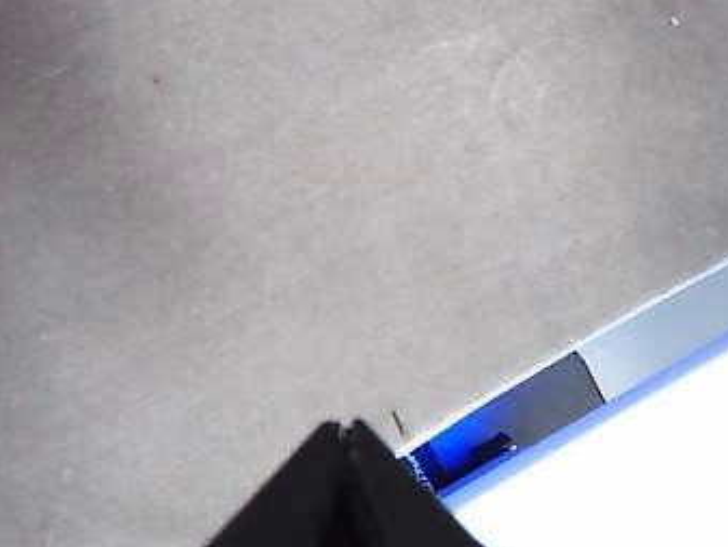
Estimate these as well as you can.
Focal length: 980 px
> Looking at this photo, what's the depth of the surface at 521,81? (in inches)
14.2in
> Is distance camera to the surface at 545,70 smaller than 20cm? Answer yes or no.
No
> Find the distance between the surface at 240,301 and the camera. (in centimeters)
32.2cm
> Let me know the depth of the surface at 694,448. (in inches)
14.2in
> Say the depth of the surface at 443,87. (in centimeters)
35.2cm
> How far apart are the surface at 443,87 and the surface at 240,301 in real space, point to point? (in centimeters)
10.7cm
